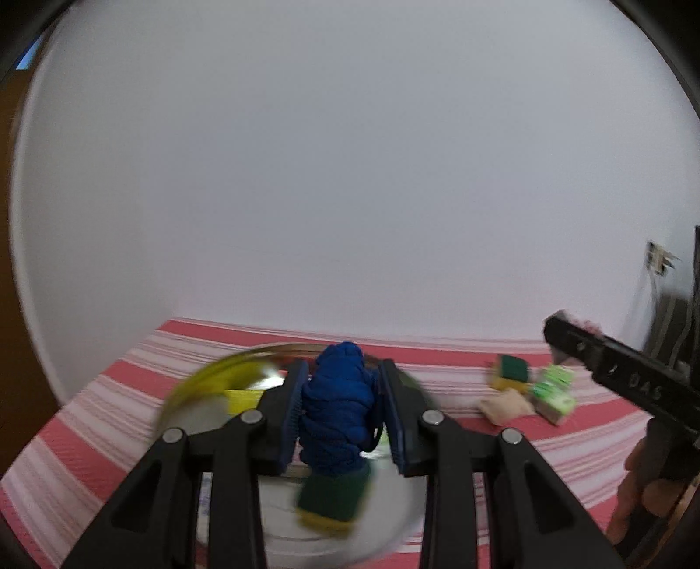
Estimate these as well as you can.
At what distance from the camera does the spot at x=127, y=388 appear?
28.2 centimeters
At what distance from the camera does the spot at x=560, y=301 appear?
44.8 centimeters
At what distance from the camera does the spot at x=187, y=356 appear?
38.8 centimeters
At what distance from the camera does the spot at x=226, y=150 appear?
38.7 centimeters
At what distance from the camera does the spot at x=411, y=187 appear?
39.6 centimeters
